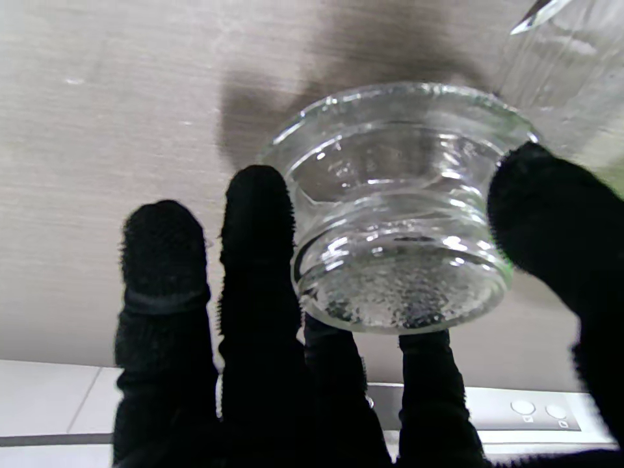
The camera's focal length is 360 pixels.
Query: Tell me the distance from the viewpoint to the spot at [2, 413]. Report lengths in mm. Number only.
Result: 389
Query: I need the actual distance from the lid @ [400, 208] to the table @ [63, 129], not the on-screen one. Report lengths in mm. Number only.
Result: 109
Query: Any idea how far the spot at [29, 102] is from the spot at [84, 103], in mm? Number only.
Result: 17
